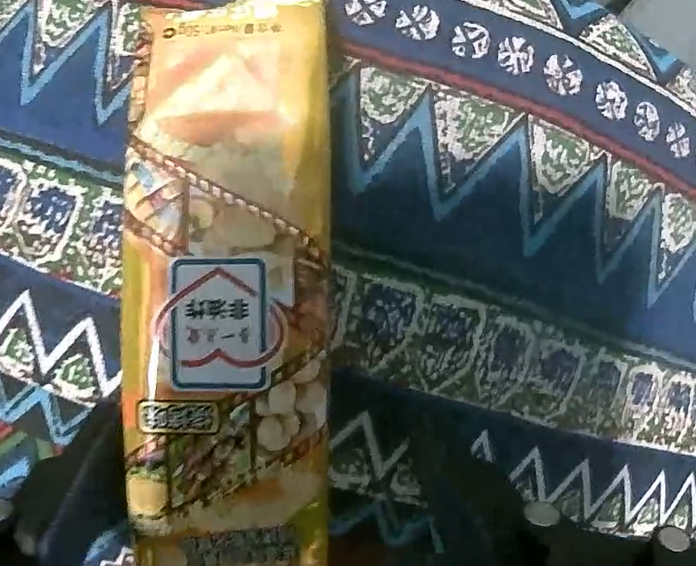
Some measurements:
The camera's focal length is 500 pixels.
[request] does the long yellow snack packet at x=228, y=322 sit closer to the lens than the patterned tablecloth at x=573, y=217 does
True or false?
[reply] True
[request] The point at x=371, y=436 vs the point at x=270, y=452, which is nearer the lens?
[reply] The point at x=270, y=452
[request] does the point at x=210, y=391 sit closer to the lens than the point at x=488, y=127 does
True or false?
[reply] True
